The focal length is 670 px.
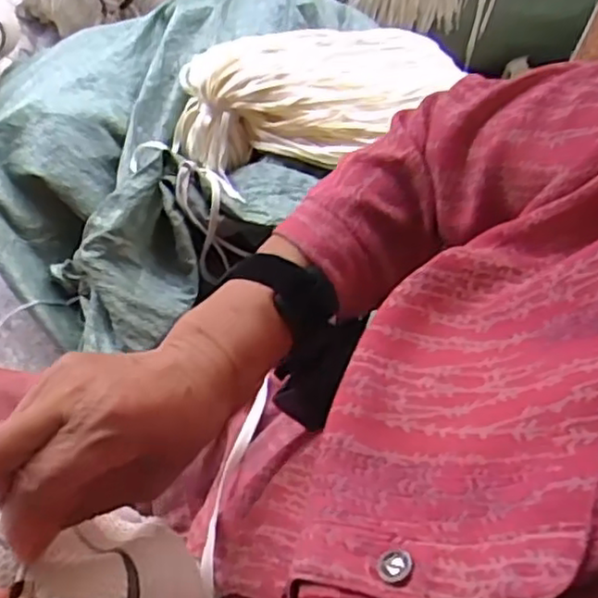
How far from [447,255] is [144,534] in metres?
0.198

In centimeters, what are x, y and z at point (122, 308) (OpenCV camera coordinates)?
(-19.8, 1.1, 74.3)

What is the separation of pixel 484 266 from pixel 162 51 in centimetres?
72.5

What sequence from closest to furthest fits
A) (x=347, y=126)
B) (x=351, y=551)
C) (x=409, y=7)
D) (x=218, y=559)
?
(x=351, y=551)
(x=218, y=559)
(x=347, y=126)
(x=409, y=7)

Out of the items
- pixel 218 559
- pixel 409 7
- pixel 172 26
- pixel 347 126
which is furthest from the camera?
pixel 409 7

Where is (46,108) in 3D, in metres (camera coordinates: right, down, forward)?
(-0.344, -0.260, 0.877)

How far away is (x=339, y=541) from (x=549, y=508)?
0.079 m

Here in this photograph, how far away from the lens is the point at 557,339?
0.265 metres

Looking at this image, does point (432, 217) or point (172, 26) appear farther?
point (172, 26)

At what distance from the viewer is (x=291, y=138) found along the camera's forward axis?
2.635ft

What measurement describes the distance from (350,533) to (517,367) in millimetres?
91

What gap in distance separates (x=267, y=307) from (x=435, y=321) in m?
0.092

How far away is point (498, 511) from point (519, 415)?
0.034 metres

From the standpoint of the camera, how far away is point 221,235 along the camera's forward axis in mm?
802

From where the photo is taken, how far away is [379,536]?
25.7cm

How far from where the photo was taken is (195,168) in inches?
31.68

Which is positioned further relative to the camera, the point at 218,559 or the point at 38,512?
the point at 218,559

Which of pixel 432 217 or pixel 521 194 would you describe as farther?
pixel 432 217

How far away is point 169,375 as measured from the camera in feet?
1.064

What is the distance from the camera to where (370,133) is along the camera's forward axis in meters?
0.810

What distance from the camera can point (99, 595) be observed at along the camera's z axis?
303mm

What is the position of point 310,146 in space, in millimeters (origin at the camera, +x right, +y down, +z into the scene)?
(13, -184, 802)

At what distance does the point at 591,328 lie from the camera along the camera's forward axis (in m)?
0.251
